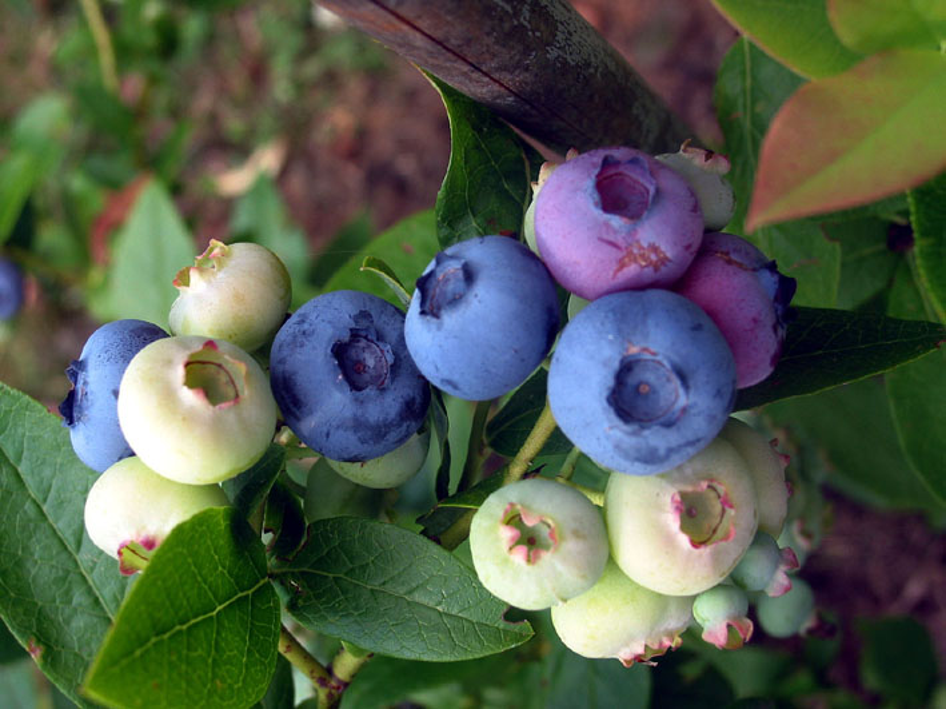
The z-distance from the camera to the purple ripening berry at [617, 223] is 11.4 cm.
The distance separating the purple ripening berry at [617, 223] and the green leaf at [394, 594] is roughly 4.6 cm.
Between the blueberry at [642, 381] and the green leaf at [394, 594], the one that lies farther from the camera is the green leaf.
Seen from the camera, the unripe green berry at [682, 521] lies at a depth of 11.7 cm.
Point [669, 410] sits 11.0 cm from the camera.
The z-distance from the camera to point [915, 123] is 11.1 cm.
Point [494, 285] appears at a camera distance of 11.5 cm.
